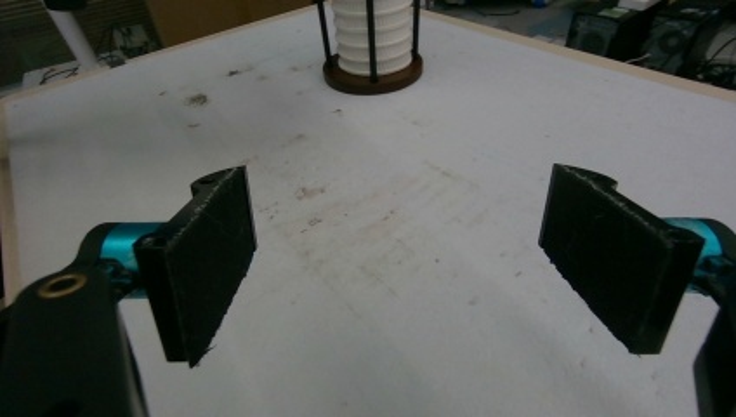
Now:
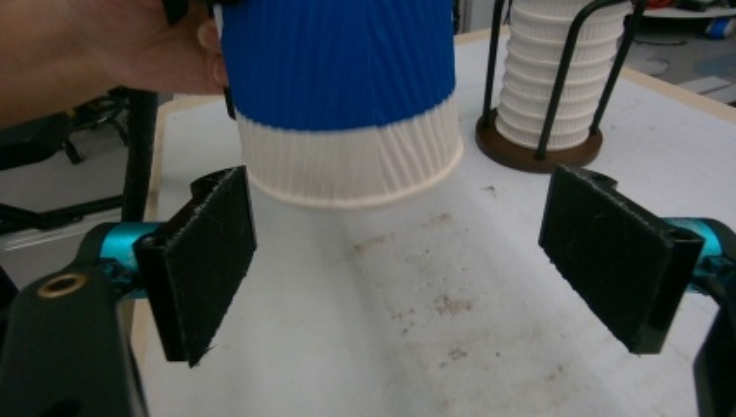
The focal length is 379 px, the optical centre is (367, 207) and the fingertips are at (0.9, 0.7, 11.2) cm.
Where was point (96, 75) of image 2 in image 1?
out of view
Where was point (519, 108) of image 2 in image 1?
[349, 41]
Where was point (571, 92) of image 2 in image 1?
[384, 21]
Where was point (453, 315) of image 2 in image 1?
[310, 198]
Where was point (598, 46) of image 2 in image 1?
out of view
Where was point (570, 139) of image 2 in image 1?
[396, 63]
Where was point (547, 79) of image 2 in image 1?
[363, 11]
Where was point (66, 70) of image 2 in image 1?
out of view
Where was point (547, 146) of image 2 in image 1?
[378, 71]
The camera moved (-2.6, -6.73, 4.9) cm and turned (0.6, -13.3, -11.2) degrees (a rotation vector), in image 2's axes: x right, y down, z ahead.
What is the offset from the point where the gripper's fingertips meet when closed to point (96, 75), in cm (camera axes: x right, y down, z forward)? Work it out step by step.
Match in image 1: out of view, so can't triangulate
Estimated depth ≈ 21.1 cm
Right of the camera ≈ -15.3 cm
Down from the camera ≈ -7.5 cm
From the fingertips = (right, down, depth) - fingertips = (-15.3, -7.5, 21.1) - (0.9, 0.7, 11.2) = (-16.2, -8.2, 9.9) cm
Would closing now pinch that exact spot? no
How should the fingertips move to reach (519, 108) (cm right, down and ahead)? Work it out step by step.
Match in image 1: (349, 41)
Lens distortion: small
Corrected for the turn = (349, 41) rotated by (-0.6, 13.3, 11.2) degrees = (470, 50)
Parallax in y = 50 - 108 = -58 px
Pixels from centre = 50 - 207 = -157 px
Depth = (focal length × move down - pixels from centre × move ahead) / parallax = (379 × (-6.73) - (-157) × 4.9) / (-58) = (-2550.67 - (-769.3)) / (-58) = -1781.37 / (-58) = 30.7 cm
Right of the camera = (x - centre x) × depth / focal length = (519 - 367) × 30.7 / 379 = 12.3 cm
Down from the camera = (y - centre y) × depth / focal length = (108 - 207) × 30.7 / 379 = -8.0 cm
From the fingertips = (right, down, depth) - fingertips = (12.3, -8.0, 30.7) - (0.9, 0.7, 11.2) = (11.4, -8.7, 19.5) cm
Would closing now pinch that exact spot? no
